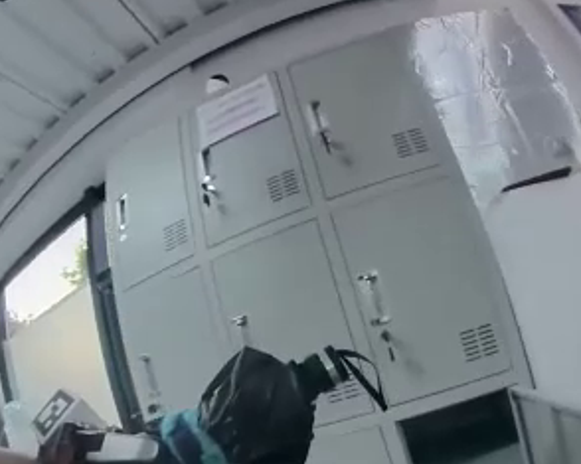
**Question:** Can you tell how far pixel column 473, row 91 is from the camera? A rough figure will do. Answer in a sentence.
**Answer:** Pixel column 473, row 91 lies at roughly 70 cm from the camera.

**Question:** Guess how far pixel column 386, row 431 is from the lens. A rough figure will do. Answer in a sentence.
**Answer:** In this image, the depth of pixel column 386, row 431 is roughly 46 cm.

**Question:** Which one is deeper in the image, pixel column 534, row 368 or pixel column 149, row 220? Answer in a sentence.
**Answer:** Measured from the camera, the farther of pixel column 149, row 220 and pixel column 534, row 368 is pixel column 149, row 220.

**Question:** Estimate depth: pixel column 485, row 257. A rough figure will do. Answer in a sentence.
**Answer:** As far as I can tell, pixel column 485, row 257 is 50 cm from the camera.

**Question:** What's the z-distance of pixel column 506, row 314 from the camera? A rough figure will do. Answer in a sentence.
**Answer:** The distance from the camera to pixel column 506, row 314 is 45 cm.

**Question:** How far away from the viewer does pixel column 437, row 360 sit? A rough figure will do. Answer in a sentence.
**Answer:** The distance from the camera to pixel column 437, row 360 comes out to 47 cm.

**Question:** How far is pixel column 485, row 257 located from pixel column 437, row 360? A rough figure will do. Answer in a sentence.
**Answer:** Taking depth into account, pixel column 485, row 257 and pixel column 437, row 360 are 23 cm apart.

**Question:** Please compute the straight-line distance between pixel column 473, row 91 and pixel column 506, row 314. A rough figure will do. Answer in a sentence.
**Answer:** A straight line from pixel column 473, row 91 to pixel column 506, row 314 would be 59 cm long.

